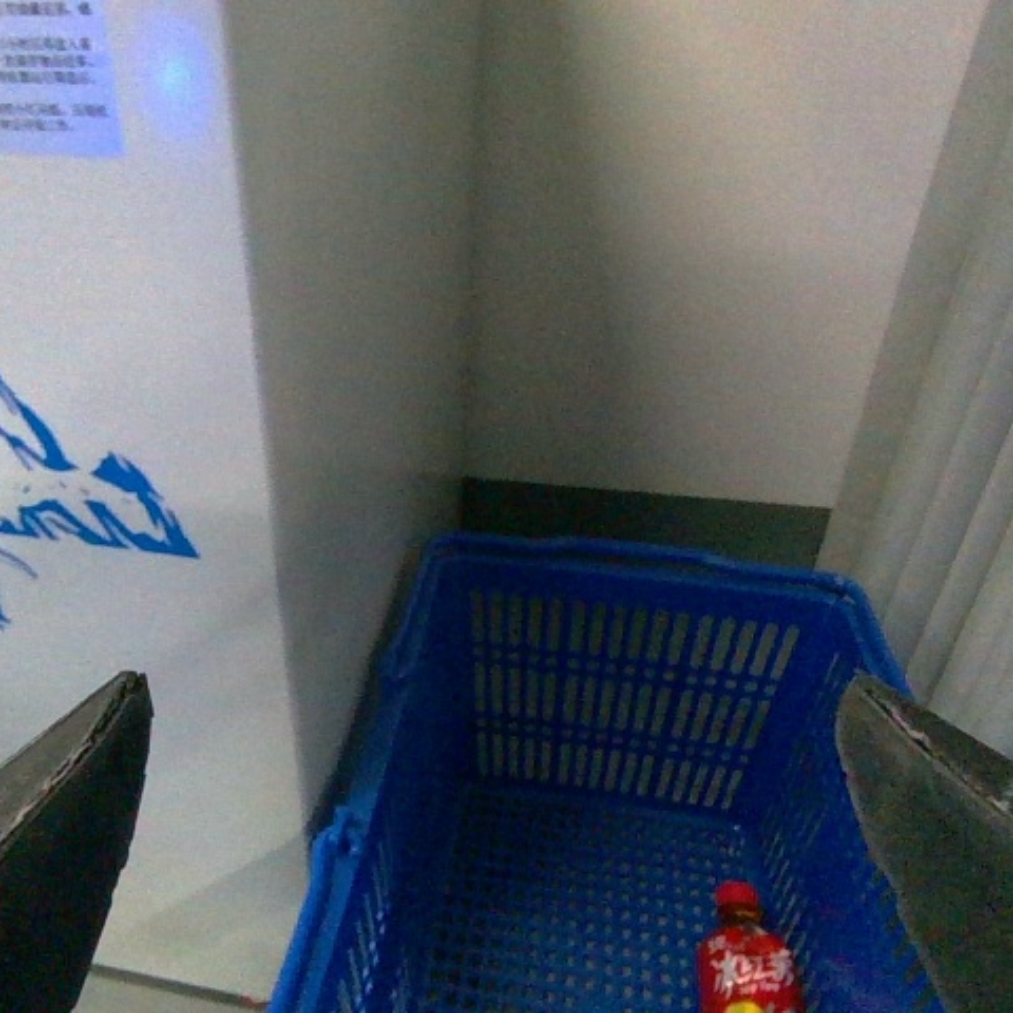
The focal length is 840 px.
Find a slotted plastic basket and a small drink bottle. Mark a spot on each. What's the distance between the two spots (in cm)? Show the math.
Slotted plastic basket: pixel (629, 676), depth: about 68.9 cm
Small drink bottle: pixel (754, 969), depth: about 58.5 cm
Offset across the image: about 19.8 cm
Depth offset = 68.9 - 58.5 = 10.4 cm
Distance = sqrt(offset across the image^2 + depth offset^2) = sqrt(19.8^2 + 10.4^2) = 22.4 cm
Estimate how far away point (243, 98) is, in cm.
26.0
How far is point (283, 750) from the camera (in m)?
0.410
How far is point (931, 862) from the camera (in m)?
0.084
